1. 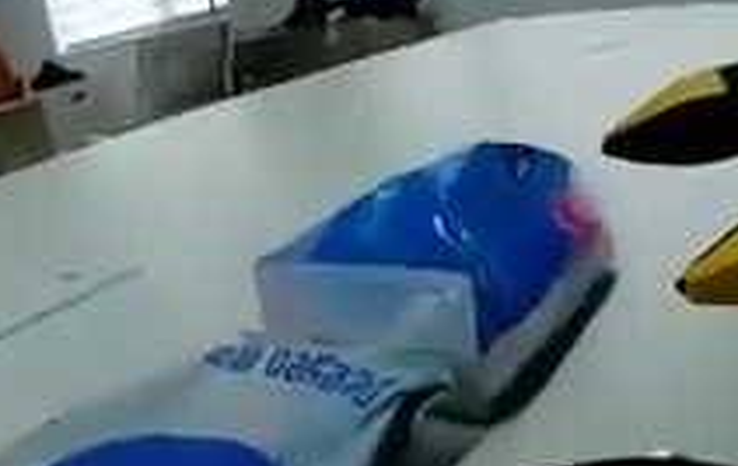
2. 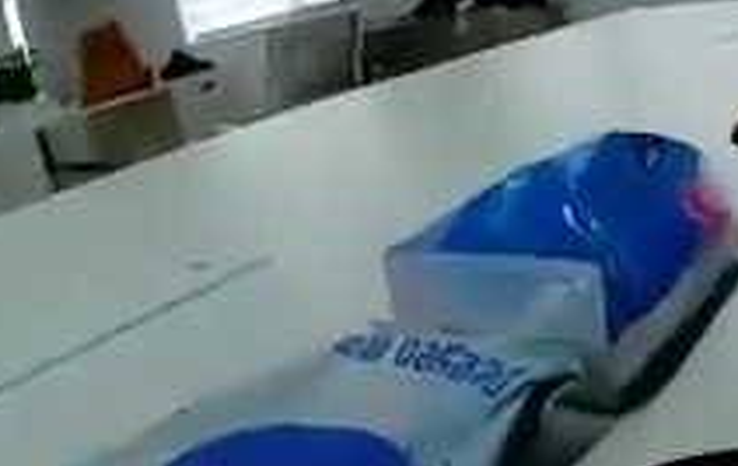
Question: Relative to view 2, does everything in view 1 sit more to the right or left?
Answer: Left

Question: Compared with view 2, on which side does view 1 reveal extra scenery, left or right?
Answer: Right

